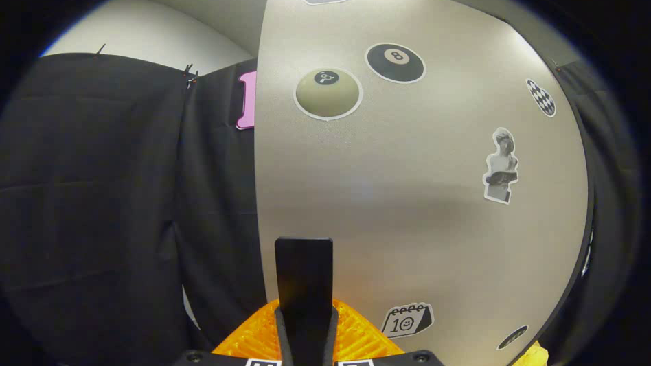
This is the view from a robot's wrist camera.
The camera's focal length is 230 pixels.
<question>I want the one farther from the camera, point x=198, y=209 or point x=282, y=55.</question>
<answer>Point x=198, y=209.</answer>
<question>Give me the range from the camera to the grey cabinet door seen at x=417, y=184. Give it in cm. Roughly is fine.</question>
<answer>~13 centimetres.</answer>
<question>Which is further into the scene, point x=281, y=196 or point x=355, y=340?</question>
<answer>Point x=281, y=196.</answer>
<question>Can you tell how far point x=334, y=244 is from the camera? Give it in cm. Roughly is fine.</question>
<answer>~13 centimetres.</answer>
<question>please estimate depth for point x=436, y=104
Give it in cm. Roughly is fine.</question>
<answer>~13 centimetres.</answer>
<question>how far away is point x=436, y=104 from the grey cabinet door seen at x=417, y=184
Give it in cm. Roughly is fine.</question>
<answer>~7 centimetres.</answer>
<question>I'd like the distance from the camera to point x=297, y=97. Give it in cm. Roughly is fine.</question>
<answer>~14 centimetres.</answer>
